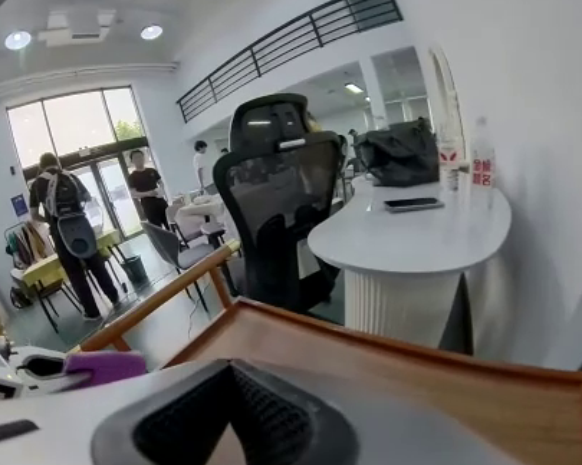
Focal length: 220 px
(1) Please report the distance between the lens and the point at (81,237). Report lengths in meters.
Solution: 1.5
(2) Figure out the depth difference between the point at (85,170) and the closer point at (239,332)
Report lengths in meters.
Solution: 3.2
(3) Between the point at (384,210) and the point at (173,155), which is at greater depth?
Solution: point at (173,155)
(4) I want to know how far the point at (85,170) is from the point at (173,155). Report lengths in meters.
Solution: 2.4
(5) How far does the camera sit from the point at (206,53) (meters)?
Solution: 4.5
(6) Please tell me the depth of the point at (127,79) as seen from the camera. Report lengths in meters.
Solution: 4.1
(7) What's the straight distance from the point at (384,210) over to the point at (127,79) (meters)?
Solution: 6.9
